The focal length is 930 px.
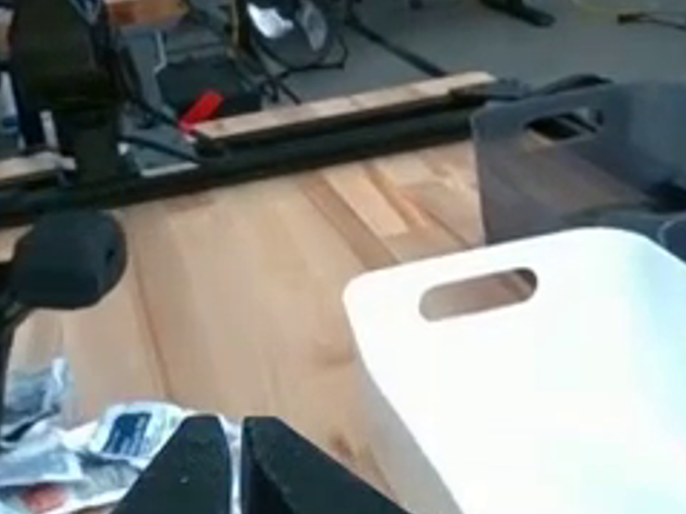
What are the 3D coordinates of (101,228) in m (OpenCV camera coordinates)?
(-0.112, -0.014, 0.424)

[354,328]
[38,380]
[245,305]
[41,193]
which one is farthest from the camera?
[41,193]

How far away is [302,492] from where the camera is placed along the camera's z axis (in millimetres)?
85

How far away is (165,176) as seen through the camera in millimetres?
755

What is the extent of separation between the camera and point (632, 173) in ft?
2.228

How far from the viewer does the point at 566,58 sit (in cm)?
382.4

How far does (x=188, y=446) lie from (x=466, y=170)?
0.681 m

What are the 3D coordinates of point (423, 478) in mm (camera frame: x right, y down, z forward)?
(28, 80, 347)

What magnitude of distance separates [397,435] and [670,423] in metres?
0.133

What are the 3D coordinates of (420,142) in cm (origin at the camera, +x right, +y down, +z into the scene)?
(6.0, -9.6, 82.0)

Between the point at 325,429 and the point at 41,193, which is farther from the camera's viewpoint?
the point at 41,193

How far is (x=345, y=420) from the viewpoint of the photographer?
1.523 feet

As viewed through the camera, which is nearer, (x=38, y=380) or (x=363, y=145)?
(x=38, y=380)

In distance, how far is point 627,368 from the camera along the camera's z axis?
0.455 meters

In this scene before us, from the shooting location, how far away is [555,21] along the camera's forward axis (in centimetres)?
437.6

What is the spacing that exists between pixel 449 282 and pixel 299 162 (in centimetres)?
37.4

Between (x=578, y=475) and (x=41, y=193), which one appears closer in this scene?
(x=578, y=475)

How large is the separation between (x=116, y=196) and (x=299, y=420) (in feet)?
1.148

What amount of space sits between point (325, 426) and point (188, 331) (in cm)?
13.3

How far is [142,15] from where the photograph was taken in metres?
1.689

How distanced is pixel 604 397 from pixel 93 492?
240mm

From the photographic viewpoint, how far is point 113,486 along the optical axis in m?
0.413

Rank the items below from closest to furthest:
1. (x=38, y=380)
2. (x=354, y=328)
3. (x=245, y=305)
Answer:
(x=354, y=328) < (x=38, y=380) < (x=245, y=305)
